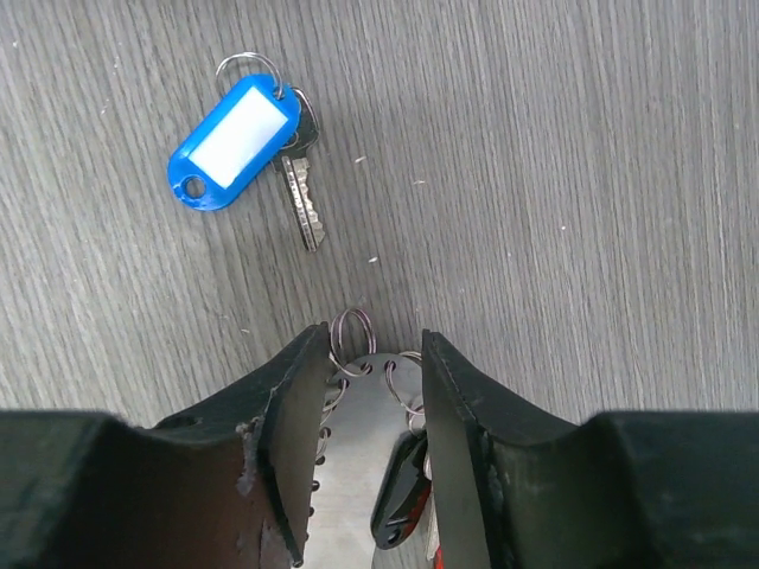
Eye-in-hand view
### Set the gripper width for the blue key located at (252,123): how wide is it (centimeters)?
~2.2 cm

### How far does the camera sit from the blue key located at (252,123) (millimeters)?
~142 mm

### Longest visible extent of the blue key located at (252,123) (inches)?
~1.9 in

